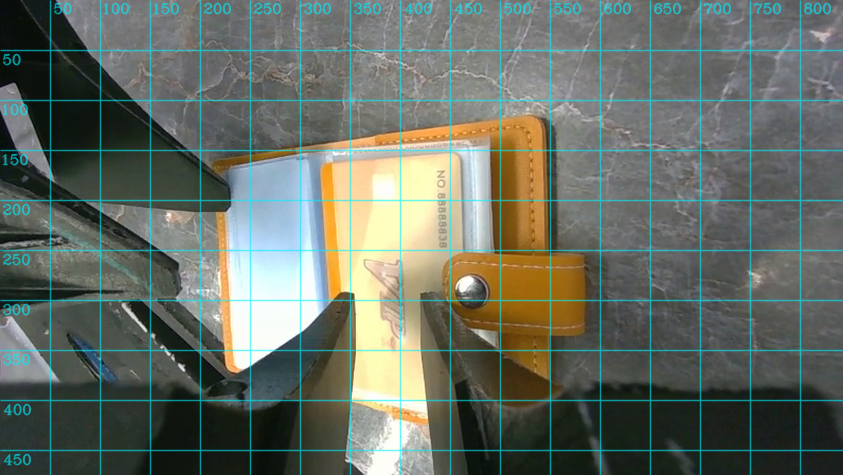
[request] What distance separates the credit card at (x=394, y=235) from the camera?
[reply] 15.4 cm
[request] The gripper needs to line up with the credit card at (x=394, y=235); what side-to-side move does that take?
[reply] 0.2 cm to the right
